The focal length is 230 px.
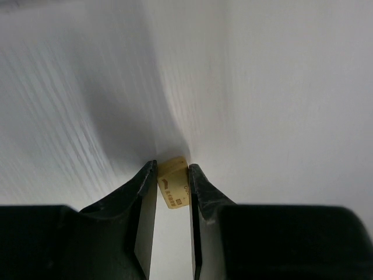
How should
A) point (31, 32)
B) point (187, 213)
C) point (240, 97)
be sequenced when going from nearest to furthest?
point (31, 32)
point (240, 97)
point (187, 213)

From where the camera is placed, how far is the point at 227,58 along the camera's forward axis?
12.6cm

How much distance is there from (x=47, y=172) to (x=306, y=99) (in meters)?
0.17

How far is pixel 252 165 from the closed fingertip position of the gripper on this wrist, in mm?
63

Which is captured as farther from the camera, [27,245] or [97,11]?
[97,11]

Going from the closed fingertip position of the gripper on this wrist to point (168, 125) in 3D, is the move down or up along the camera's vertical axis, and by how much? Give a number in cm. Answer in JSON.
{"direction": "up", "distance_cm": 2.7}

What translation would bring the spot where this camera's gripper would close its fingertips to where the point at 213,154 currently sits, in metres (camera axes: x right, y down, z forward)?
(0.027, -0.008, 0.008)

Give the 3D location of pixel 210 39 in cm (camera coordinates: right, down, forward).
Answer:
(1.5, -5.4, 11.9)

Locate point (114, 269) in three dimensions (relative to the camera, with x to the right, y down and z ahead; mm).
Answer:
(-19, 36, 65)

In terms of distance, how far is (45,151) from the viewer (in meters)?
0.12

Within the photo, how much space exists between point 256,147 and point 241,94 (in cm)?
4.5

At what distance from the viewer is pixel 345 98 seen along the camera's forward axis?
0.16 metres

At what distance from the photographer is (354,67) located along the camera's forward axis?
0.499 ft

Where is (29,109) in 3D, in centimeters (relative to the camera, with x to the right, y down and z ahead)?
(-7.6, -1.7, 11.3)

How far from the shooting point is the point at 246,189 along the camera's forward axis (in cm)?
18.5

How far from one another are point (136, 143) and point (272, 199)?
0.13 meters

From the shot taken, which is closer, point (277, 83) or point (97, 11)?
point (97, 11)

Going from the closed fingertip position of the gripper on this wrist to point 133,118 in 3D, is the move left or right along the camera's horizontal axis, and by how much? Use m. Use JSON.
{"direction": "left", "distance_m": 0.022}

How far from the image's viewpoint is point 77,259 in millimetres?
45

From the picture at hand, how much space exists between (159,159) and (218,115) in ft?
0.15

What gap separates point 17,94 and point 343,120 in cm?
21.3

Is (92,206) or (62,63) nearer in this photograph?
(92,206)

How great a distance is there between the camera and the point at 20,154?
123 millimetres

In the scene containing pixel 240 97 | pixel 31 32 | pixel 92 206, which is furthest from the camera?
pixel 240 97

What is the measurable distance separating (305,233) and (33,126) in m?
0.13

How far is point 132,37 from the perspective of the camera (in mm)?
109

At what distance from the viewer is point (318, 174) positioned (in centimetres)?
20.0
